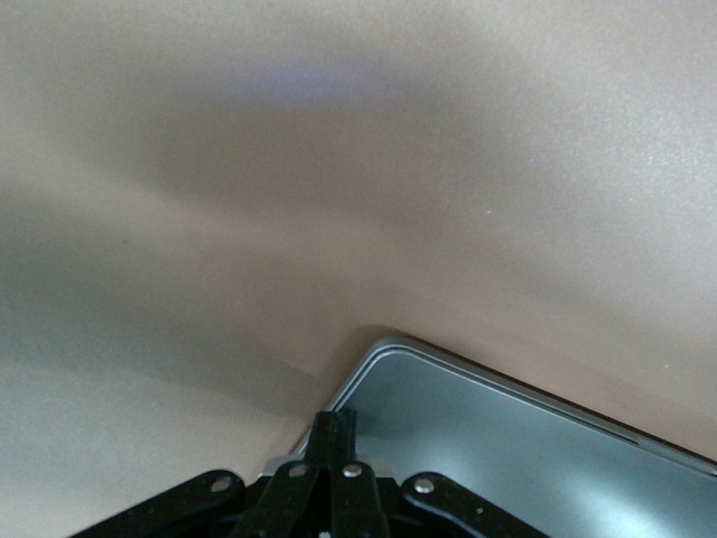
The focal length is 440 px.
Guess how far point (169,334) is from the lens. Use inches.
Depth: 5.6 in.
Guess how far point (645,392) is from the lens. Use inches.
Depth: 6.9 in.
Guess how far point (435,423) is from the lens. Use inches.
Depth: 6.6 in.
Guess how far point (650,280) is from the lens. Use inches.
Depth: 5.7 in.
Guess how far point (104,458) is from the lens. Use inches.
Depth: 6.8 in.
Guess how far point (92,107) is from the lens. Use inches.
Depth: 4.1 in.
